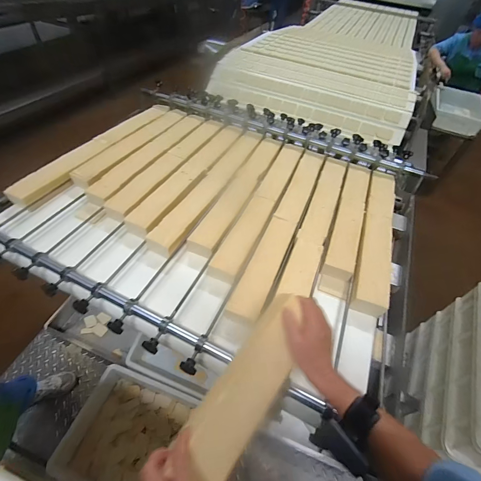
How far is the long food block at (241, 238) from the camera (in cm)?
79.5
